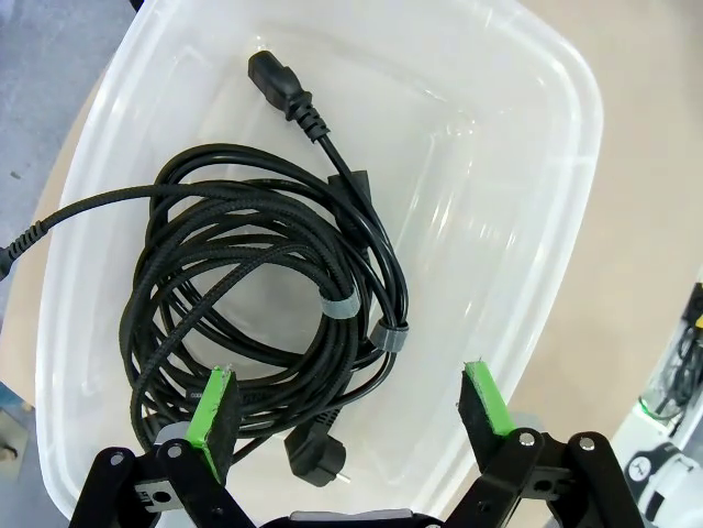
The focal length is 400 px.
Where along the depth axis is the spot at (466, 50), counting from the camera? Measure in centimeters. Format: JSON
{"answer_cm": 19}
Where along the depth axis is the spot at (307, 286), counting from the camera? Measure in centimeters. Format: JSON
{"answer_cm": 26}
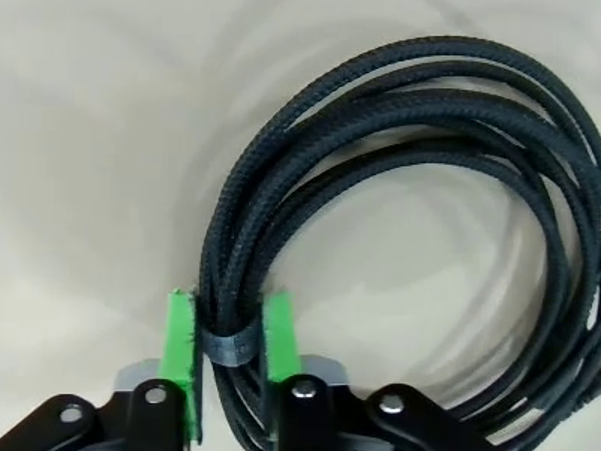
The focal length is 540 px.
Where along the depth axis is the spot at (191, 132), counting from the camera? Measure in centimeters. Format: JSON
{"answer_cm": 14}
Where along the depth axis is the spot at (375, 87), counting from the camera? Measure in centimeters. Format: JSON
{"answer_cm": 14}
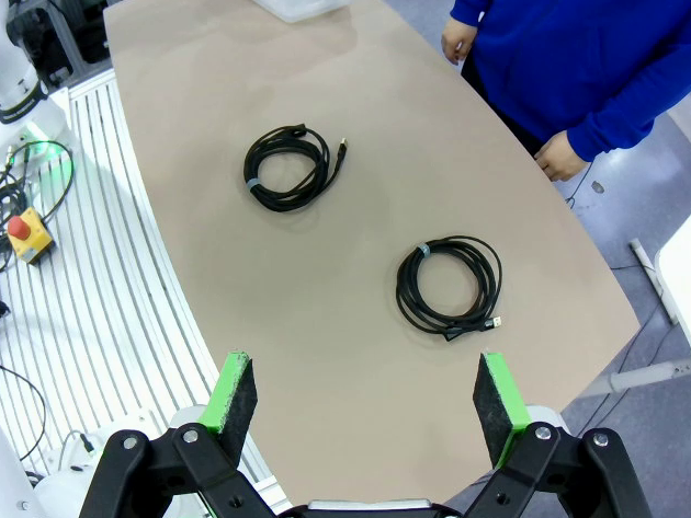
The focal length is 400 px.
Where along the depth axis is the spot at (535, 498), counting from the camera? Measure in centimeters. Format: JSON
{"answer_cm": 118}
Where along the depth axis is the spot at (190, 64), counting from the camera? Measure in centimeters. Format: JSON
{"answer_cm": 64}
